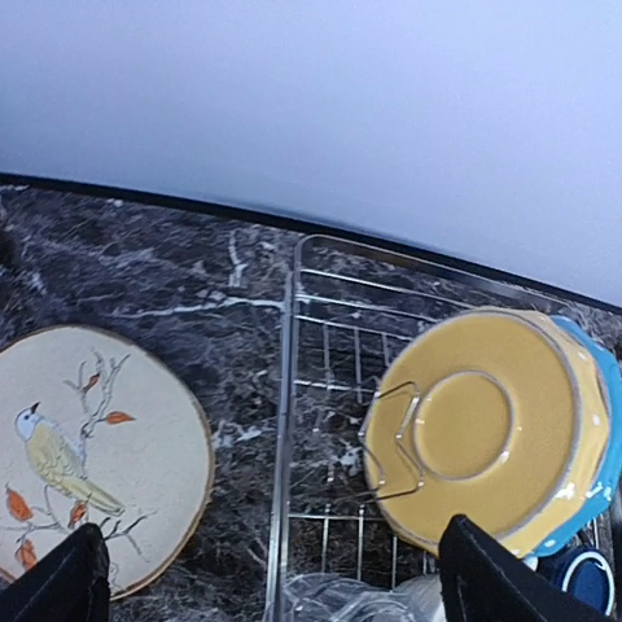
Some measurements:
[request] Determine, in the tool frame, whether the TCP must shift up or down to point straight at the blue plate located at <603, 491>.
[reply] down
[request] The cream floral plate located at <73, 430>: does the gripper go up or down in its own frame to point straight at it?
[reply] down
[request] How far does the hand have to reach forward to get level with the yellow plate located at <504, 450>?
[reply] 12.6 cm
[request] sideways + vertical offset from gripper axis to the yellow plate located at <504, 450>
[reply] right by 14.8 cm / down by 9.2 cm
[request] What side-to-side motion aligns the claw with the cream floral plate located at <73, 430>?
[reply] left by 14.3 cm
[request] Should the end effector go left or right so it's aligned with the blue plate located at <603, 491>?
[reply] right
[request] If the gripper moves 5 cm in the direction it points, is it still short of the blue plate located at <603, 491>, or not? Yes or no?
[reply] yes
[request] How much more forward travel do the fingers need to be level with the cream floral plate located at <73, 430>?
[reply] 17.1 cm
